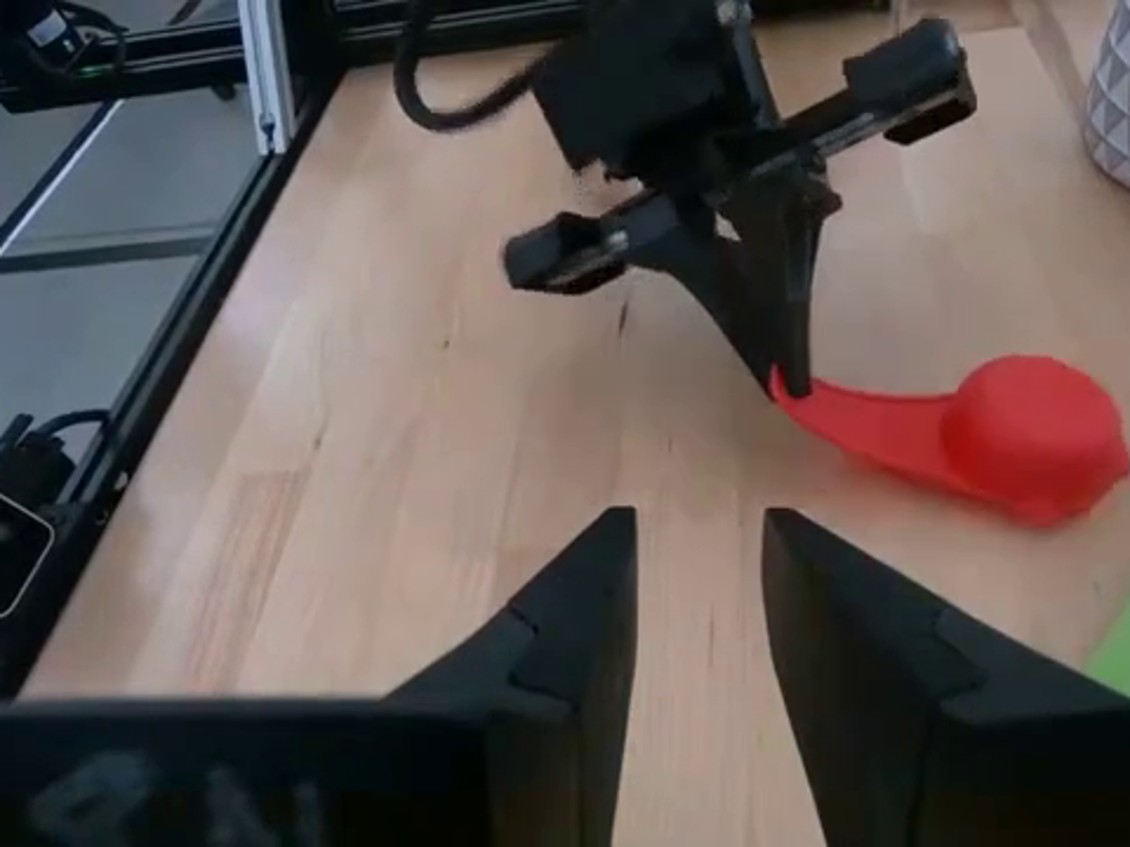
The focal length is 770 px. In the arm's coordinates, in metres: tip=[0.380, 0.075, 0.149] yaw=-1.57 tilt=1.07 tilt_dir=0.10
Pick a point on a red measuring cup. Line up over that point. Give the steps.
Red measuring cup: pixel (1011, 443)
Going straight down, the gripper lands at: (767, 822)
Offset right in the picture ≈ 0.092 m
Offset up in the picture ≈ 0.104 m
Picture right, in the arm's axes = (cos(yaw), sin(yaw)) = (cos(-1.57), sin(-1.57)) = (0.001, -1.000)
Picture up, in the arm's axes = (-sin(yaw), cos(yaw)) = (1.000, 0.001)
Move = offset right × picture right + offset up × picture up = 0.092 × (0.001, -1.000) + 0.104 × (1.000, 0.001) = (0.104, -0.092) m
New position = tip + move = (0.380, 0.075) + (0.104, -0.092) = (0.484, -0.017) m
Distance to move = √(0.104² + (-0.092)²) = 0.139 m
Lined up before moving (within 0.02 m)? 0.139 ≥ 0.02, so no
